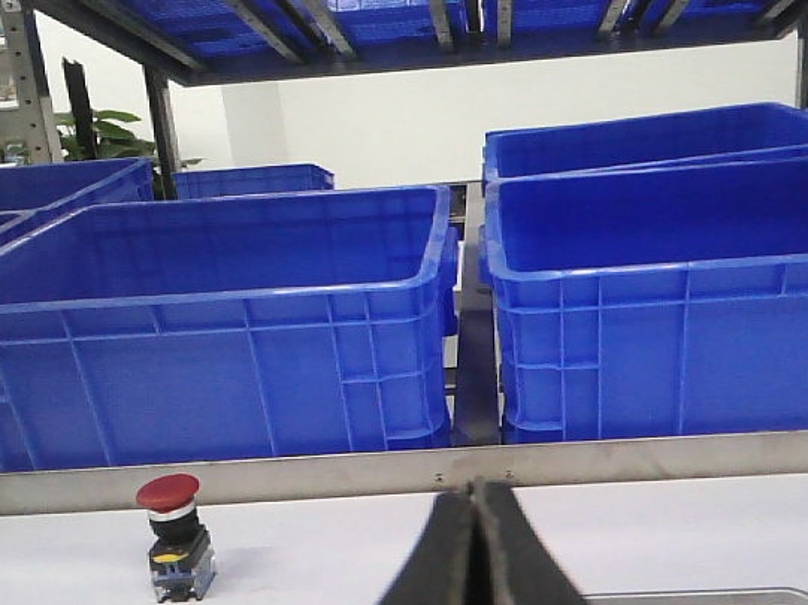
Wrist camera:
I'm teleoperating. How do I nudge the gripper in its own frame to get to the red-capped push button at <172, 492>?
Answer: 19.0 cm left, 18.5 cm down, 30.9 cm forward
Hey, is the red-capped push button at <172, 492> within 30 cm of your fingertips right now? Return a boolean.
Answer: False
